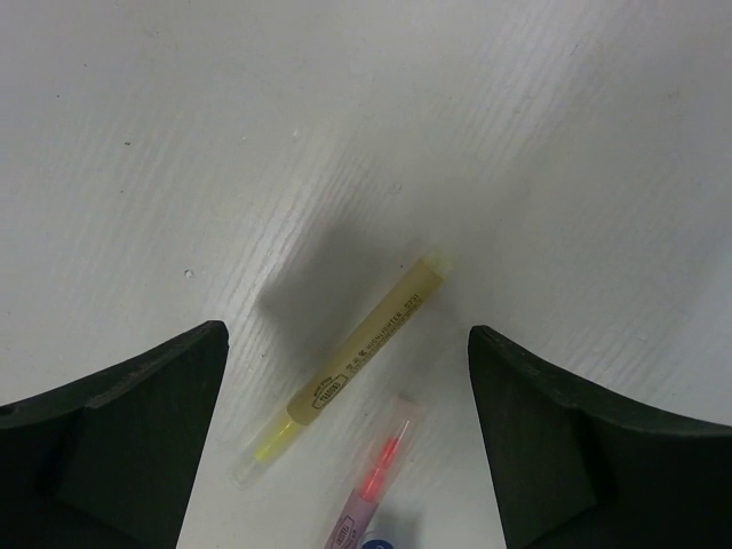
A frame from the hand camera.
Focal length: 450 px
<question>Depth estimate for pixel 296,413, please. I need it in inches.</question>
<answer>Somewhere near 6.5 in.</answer>
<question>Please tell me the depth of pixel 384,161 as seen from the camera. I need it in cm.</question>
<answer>It's roughly 14.6 cm from the lens.</answer>
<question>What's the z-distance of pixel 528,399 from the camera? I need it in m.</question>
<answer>The depth is 0.095 m.</answer>
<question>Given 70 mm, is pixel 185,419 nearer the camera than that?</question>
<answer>Nope.</answer>
